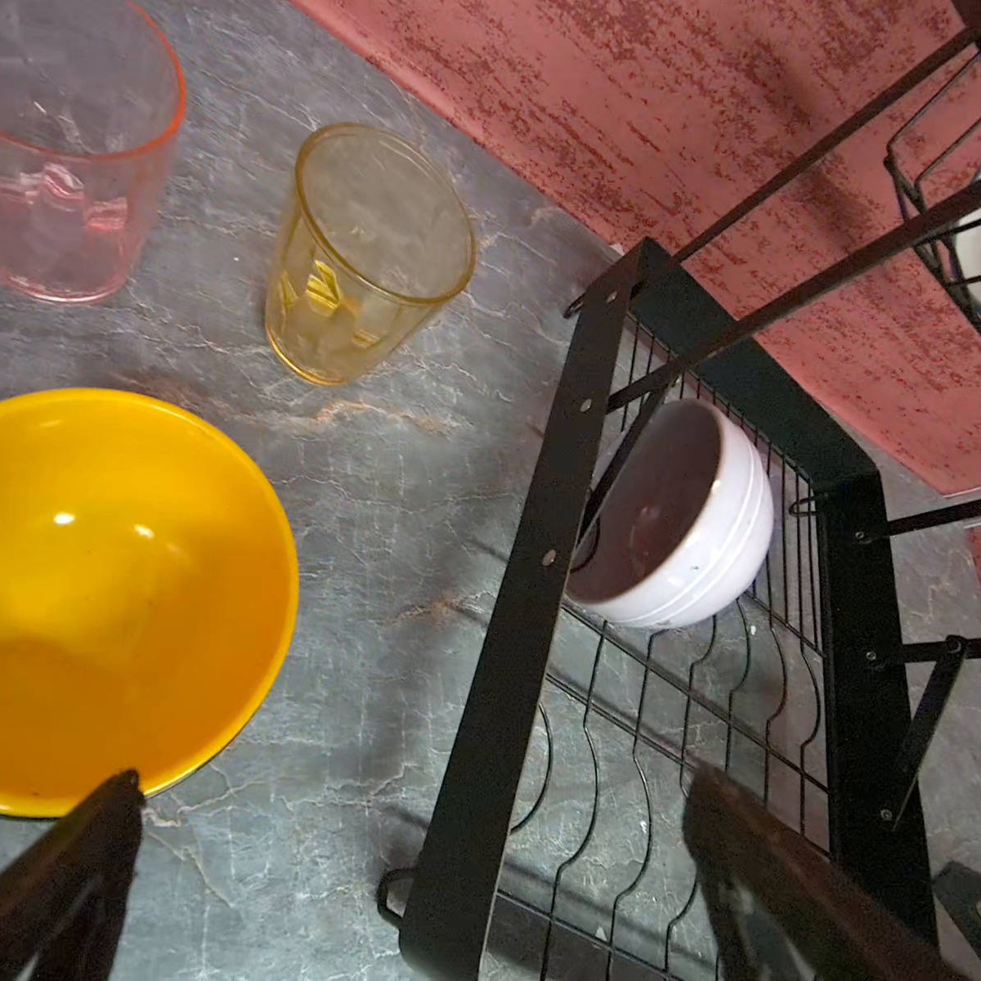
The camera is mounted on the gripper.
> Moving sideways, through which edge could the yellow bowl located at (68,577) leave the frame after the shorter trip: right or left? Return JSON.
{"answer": "left"}
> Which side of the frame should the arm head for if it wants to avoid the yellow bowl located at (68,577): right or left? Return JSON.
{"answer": "right"}
